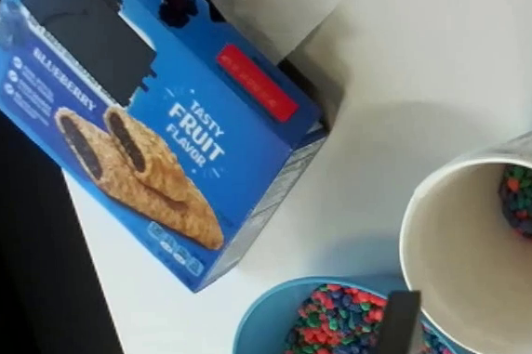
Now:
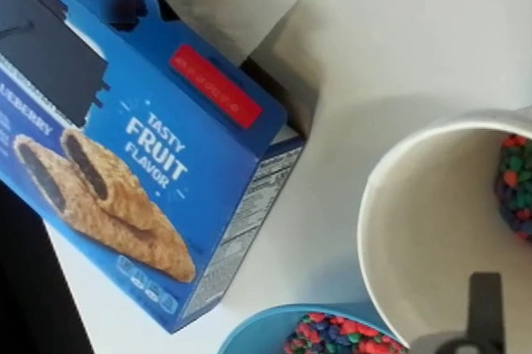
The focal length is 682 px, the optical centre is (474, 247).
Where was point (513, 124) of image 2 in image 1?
[528, 160]
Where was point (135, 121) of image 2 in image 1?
[178, 106]
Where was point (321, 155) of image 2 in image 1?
[342, 146]
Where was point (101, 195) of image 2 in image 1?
[139, 168]
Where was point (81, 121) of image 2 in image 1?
[125, 101]
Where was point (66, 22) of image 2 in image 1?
[120, 14]
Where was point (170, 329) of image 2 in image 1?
[194, 289]
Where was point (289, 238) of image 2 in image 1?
[307, 215]
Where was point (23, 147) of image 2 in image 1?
[65, 118]
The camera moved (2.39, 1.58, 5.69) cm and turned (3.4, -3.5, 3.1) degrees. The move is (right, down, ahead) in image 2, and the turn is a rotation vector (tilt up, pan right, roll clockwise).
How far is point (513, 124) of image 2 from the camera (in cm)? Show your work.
Same point in image 1: (528, 160)
Lens distortion: small
Corrected for the turn = (528, 160) rotated by (-3.4, 3.5, -3.1) degrees = (566, 197)
Shift in y = 197 - 124 = 73 px
Pixels from centre = 197 - 247 = -50 px
Depth = (focal length × move down - pixels from centre × move ahead) / shift = (682 × 1.58 - (-50) × 5.69) / 73 = (1077.56 - (-284.5)) / 73 = 1362.06 / 73 = 18.7 cm
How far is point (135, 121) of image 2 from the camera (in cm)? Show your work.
Same point in image 1: (178, 106)
Lens distortion: small
Corrected for the turn = (178, 106) rotated by (-3.4, 3.5, -3.1) degrees = (223, 165)
Shift in x = 223 - 135 = 88 px
Pixels from centre = 223 - 474 = -251 px
Depth = (focal length × move right - pixels from centre × move ahead) / shift = (682 × 2.39 - (-251) × 5.69) / 88 = (1629.98 - (-1428.19)) / 88 = 3058.17 / 88 = 34.8 cm
